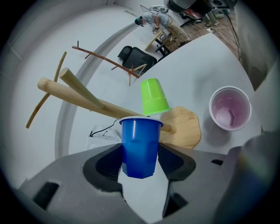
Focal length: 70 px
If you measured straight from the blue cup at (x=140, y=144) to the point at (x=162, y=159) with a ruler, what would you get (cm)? 3.7 cm
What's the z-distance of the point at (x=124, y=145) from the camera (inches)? 3.3 in
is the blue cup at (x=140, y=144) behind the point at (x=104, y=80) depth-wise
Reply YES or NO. NO
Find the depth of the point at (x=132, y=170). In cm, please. 6.9 cm
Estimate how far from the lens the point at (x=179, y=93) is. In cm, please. 22.6 cm
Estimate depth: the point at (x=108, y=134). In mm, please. 473 mm
